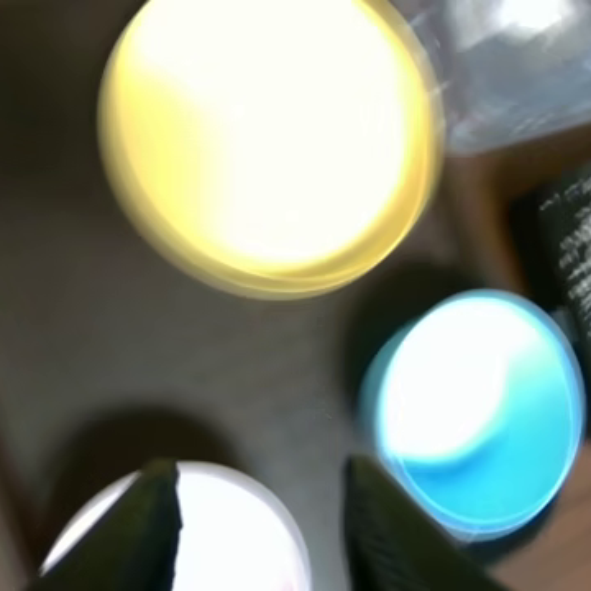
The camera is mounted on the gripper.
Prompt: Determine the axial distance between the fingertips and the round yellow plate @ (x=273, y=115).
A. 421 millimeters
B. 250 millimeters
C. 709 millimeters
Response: B

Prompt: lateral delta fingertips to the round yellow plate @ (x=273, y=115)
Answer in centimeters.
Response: 1.3 centimeters to the right

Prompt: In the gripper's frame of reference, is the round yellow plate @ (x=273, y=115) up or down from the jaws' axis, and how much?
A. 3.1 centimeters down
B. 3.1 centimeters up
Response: B

